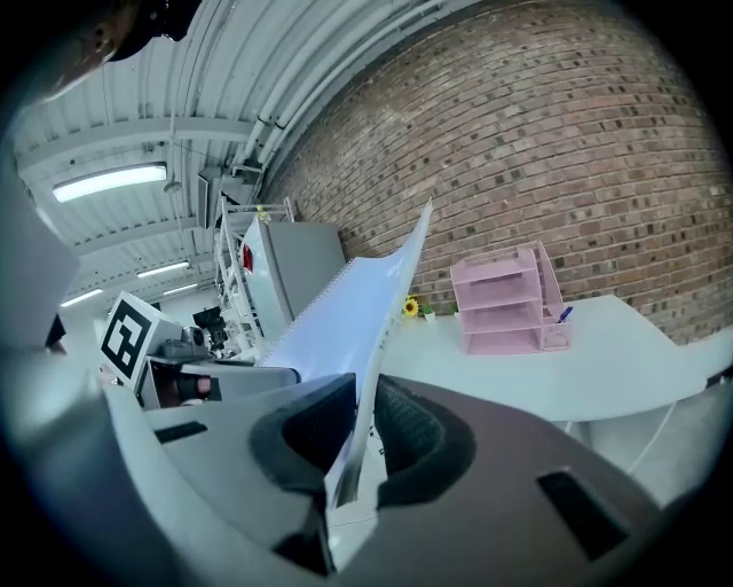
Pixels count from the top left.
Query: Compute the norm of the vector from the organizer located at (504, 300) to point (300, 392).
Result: Approx. 51.1 cm
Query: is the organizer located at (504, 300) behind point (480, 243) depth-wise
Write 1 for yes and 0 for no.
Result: 0
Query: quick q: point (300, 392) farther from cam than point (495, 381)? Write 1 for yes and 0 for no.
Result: 0
